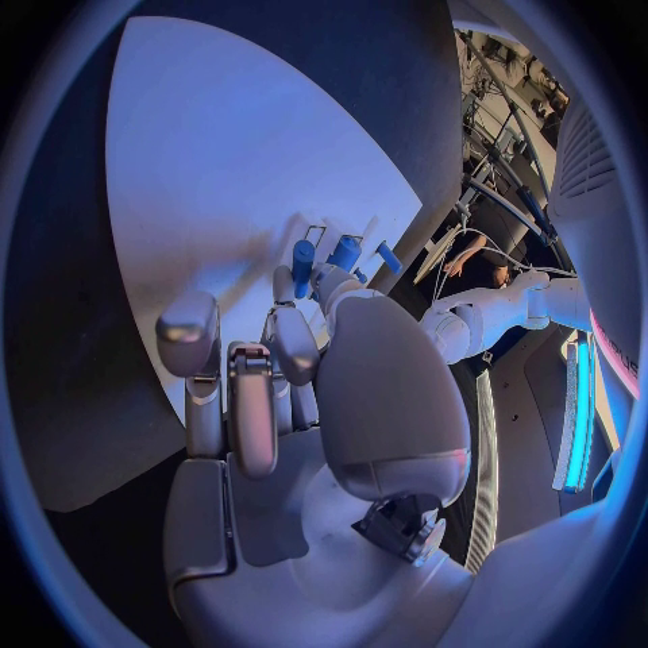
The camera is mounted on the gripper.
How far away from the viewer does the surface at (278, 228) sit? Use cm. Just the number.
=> 12.0
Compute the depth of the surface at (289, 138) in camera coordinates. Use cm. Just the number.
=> 7.9
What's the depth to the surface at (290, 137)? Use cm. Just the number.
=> 7.9
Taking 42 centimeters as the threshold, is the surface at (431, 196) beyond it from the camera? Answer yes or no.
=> no
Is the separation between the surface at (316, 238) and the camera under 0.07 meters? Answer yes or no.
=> no
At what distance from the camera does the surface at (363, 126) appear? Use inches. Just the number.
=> 3.9
